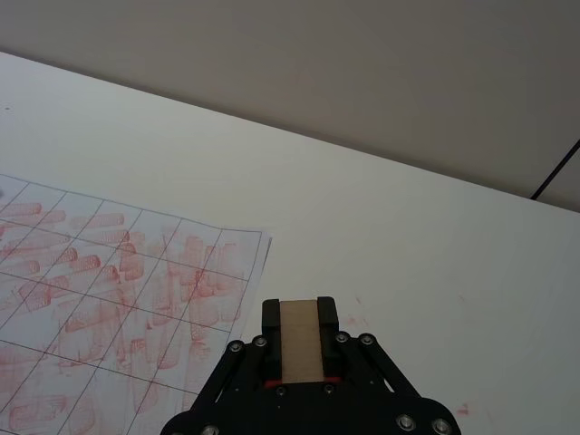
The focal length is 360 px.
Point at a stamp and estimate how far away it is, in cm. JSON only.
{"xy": [299, 338], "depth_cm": 15.0}
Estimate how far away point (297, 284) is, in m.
0.252
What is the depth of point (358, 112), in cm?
32.2
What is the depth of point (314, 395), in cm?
10.6
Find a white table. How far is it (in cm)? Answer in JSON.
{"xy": [408, 246], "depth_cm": 28.1}
